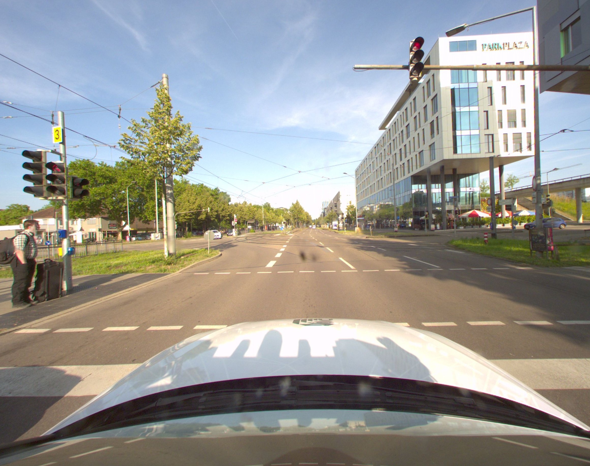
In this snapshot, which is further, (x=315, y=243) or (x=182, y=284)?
(x=315, y=243)

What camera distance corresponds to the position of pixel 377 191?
72.8 meters

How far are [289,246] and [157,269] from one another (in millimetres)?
9431

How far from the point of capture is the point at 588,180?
3370 centimetres

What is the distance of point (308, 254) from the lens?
12.8 m

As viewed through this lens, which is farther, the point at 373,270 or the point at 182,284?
the point at 373,270

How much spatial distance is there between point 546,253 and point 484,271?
466cm

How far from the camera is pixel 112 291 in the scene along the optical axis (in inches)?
247

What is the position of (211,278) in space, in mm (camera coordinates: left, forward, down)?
(2435, 7527, 1328)

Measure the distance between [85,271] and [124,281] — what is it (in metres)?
3.15

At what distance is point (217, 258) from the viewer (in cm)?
1219

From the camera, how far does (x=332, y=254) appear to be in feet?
39.9

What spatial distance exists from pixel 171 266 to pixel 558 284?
11823mm

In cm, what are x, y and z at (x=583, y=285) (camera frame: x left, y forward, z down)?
(-674, 537, 122)

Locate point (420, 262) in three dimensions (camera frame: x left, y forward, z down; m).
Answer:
(-4.87, 9.23, 1.10)

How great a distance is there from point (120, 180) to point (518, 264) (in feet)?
178

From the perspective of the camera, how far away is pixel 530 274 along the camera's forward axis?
6700 millimetres

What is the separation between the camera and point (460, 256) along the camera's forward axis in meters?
10.3

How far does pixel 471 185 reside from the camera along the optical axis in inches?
1804

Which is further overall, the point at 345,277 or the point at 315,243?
the point at 315,243

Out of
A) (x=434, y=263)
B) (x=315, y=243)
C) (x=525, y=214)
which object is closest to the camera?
(x=434, y=263)

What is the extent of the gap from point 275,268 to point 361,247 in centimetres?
790

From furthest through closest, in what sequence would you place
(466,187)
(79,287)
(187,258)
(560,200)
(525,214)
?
(560,200)
(466,187)
(525,214)
(187,258)
(79,287)
